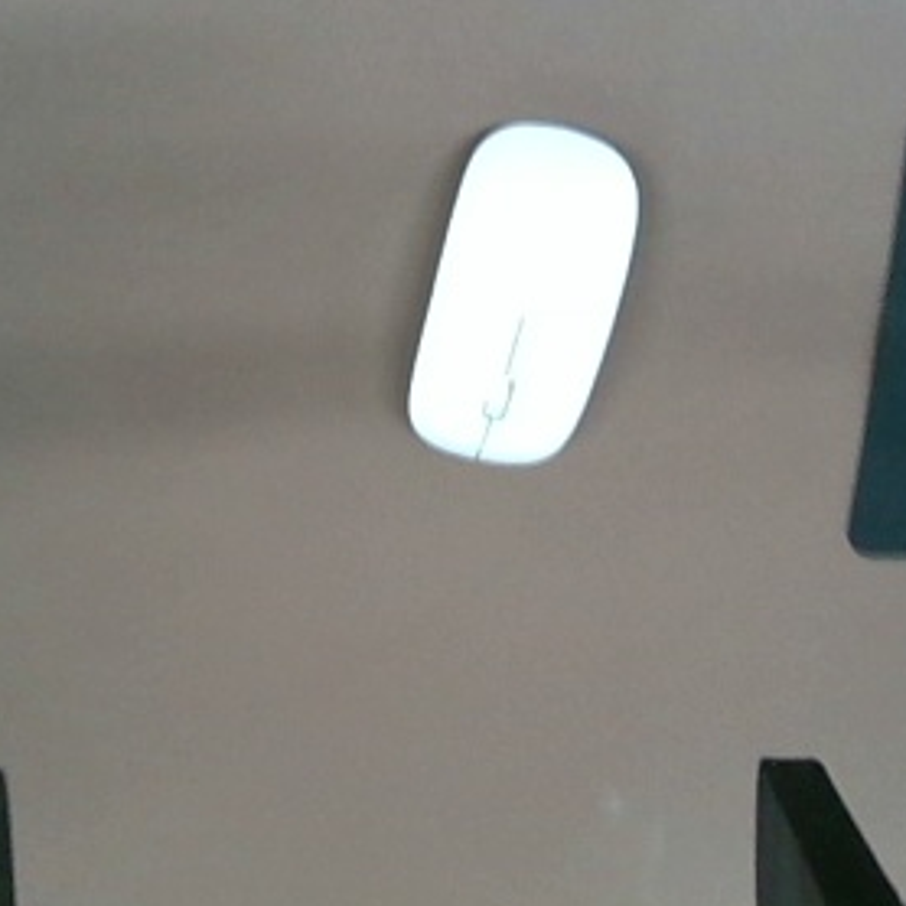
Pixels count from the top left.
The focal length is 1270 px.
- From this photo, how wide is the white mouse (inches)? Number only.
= 2.3
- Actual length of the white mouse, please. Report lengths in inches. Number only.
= 4.4
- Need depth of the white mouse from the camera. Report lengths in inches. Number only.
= 15.8
